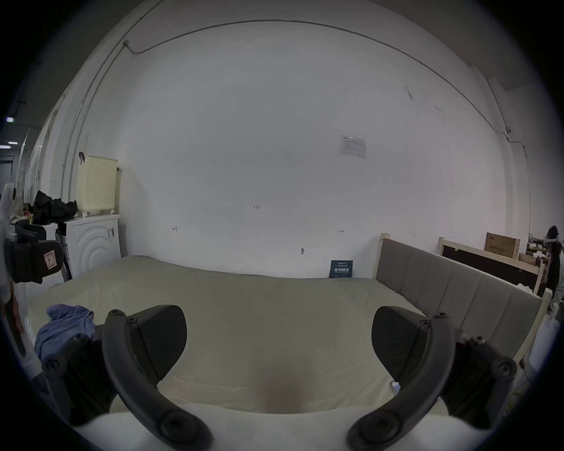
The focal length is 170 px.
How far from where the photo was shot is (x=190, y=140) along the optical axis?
3.382 feet

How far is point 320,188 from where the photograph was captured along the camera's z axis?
111.0 centimetres

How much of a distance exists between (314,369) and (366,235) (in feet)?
3.318

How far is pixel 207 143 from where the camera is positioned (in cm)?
104.1

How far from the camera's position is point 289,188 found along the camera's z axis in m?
1.103

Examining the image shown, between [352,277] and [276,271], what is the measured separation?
56.7 centimetres

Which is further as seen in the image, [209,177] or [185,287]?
[209,177]

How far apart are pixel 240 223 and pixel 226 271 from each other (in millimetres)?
368

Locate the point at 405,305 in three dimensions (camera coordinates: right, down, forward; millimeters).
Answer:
(629, 407, 638)

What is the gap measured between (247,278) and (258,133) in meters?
0.992

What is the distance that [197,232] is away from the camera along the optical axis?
111.3cm

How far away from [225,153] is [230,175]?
0.561ft

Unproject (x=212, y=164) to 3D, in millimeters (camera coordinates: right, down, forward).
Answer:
(-490, -435, 1063)

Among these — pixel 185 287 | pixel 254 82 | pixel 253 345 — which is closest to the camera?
pixel 253 345

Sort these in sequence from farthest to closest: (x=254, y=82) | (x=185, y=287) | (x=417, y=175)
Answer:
1. (x=417, y=175)
2. (x=254, y=82)
3. (x=185, y=287)

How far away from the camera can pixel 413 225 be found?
1160 mm

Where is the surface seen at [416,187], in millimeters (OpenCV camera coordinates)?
(1178, -339, 1128)

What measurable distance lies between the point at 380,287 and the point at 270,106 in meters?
1.474

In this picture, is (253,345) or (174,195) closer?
(253,345)

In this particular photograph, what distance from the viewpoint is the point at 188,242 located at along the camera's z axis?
1119mm

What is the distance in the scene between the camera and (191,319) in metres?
0.538

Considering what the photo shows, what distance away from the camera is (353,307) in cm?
71.7

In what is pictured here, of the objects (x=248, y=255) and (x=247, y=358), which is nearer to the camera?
(x=247, y=358)
